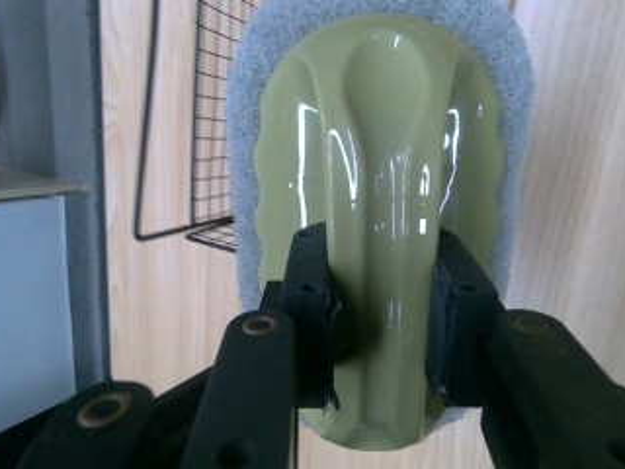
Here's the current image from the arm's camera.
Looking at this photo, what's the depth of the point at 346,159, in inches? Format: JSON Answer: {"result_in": 3.2}
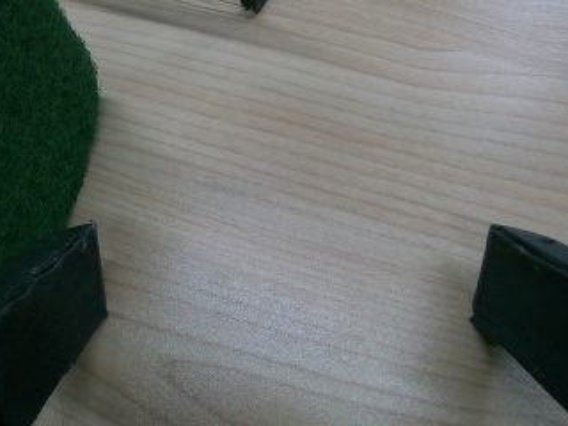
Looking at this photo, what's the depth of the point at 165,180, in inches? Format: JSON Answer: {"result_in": 4.3}
